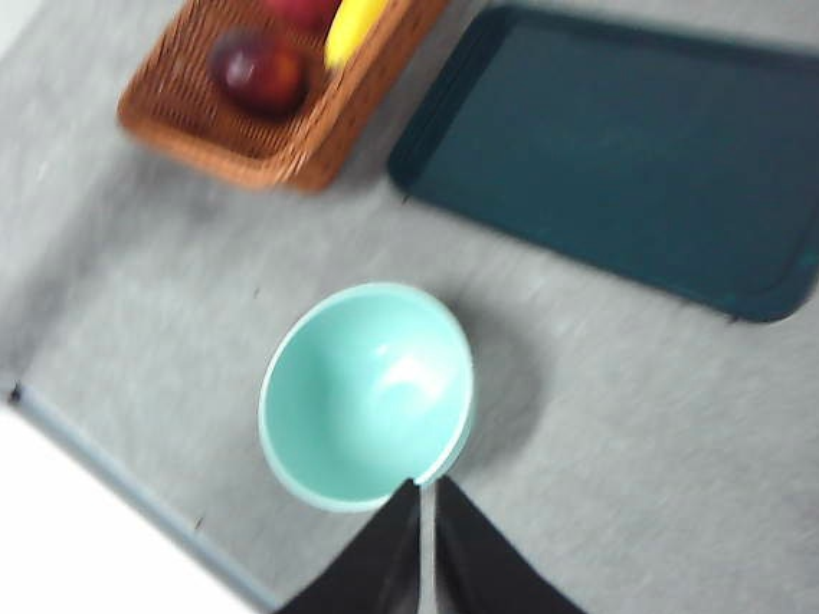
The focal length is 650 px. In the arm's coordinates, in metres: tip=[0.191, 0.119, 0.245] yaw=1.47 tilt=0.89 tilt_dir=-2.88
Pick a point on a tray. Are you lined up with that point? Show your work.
Tray: at (628, 150)
Spot straight below the gripper: (607, 593)
Error right in the picture ≈ 0.041 m
Error up in the picture ≈ 0.242 m
Picture right, in the arm's axes = (cos(yaw), sin(yaw)) = (cos(1.47), sin(1.47)) = (0.101, 0.995)
Picture up, in the arm's axes = (-sin(yaw), cos(yaw)) = (-0.995, 0.101)
Move = error right × picture right + error up × picture up = 0.041 × (0.101, 0.995) + 0.242 × (-0.995, 0.101) = (-0.237, 0.065) m
New position = tip + move = (0.191, 0.119) + (-0.237, 0.065) = (-0.046, 0.184) m
Length of the move = √((-0.237)² + 0.065²) = 0.246 m
Lined up (within 0.02 m)? 0.246 ≥ 0.02, so no
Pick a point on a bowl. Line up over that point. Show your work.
Bowl: at (364, 396)
Spot straight below the gripper: (607, 593)
Error right in the picture ≈ -0.128 m
Error up in the picture ≈ 0.112 m
Picture right, in the arm's axes = (cos(yaw), sin(yaw)) = (cos(1.47), sin(1.47)) = (0.101, 0.995)
Picture up, in the arm's axes = (-sin(yaw), cos(yaw)) = (-0.995, 0.101)
Move = error right × picture right + error up × picture up = -0.128 × (0.101, 0.995) + 0.112 × (-0.995, 0.101) = (-0.124, -0.116) m
New position = tip + move = (0.191, 0.119) + (-0.124, -0.116) = (0.067, 0.003) m
Length of the move = √((-0.124)² + (-0.116)²) = 0.170 m
Already lined up (within 0.02 m)? 0.170 ≥ 0.02, so no
